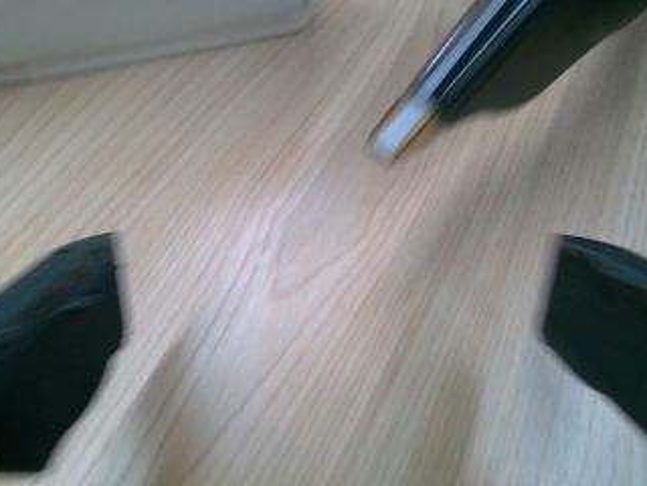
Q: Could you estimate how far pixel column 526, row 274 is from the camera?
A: approx. 12.7 cm
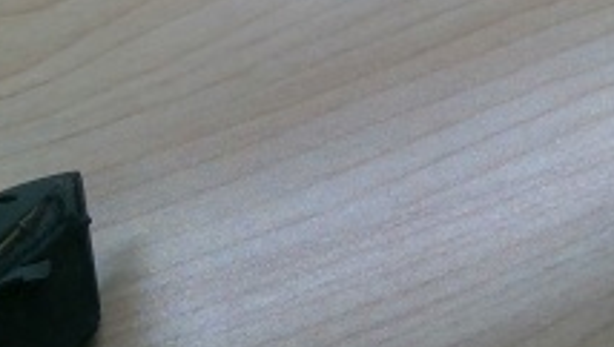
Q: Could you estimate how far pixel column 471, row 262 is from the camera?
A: approx. 9.7 cm
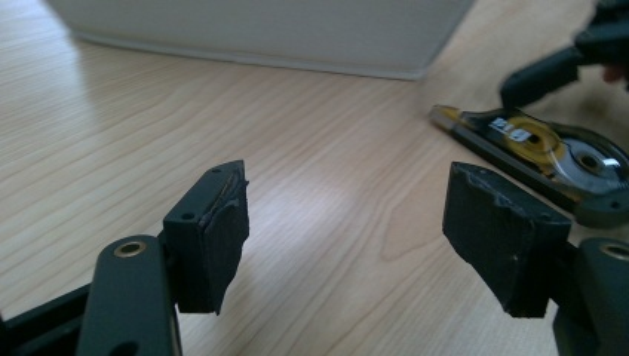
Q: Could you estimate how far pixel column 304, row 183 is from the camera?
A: approx. 14.3 cm
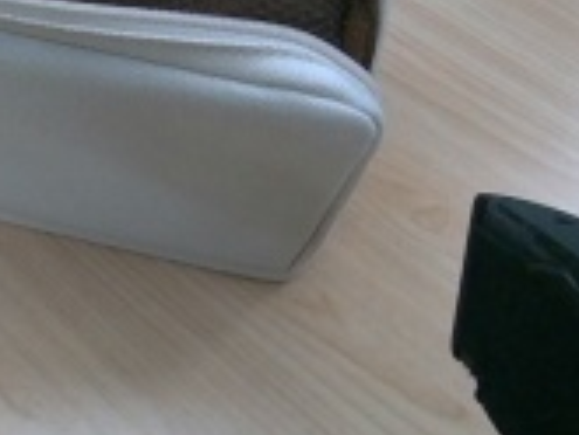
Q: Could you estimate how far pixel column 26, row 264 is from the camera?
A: approx. 23.5 cm
